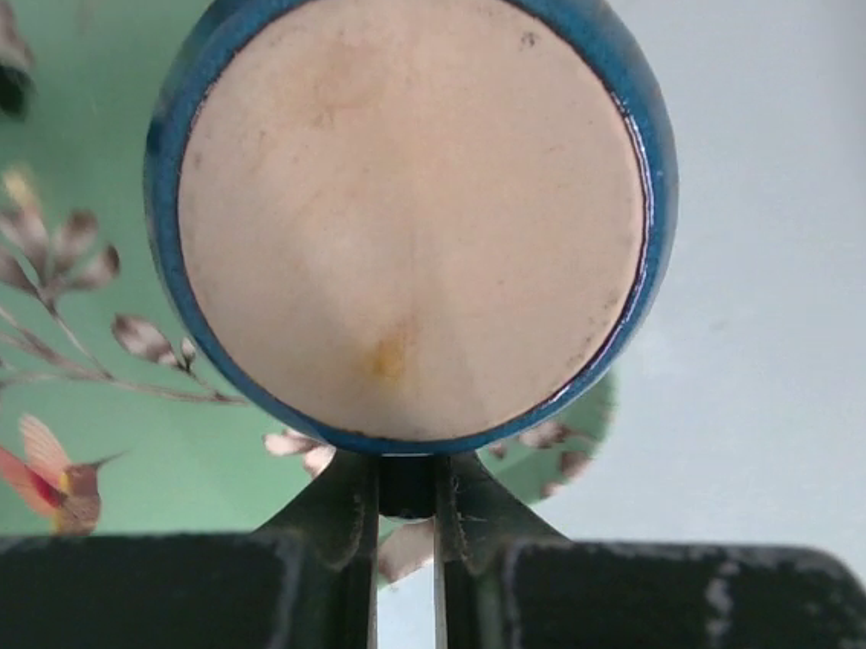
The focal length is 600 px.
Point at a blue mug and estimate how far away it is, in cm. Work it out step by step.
Pixel: (410, 185)
Opposite edges: (148, 220), (674, 220)
Apparent span = 674 - 148 = 526 px
True span ≈ 7.7 cm
Depth = focal length · true span / apparent span = 600 · 7.7 / 526 = 8.8 cm
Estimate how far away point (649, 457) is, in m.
0.263
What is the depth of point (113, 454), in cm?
22.1
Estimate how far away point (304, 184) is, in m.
0.081
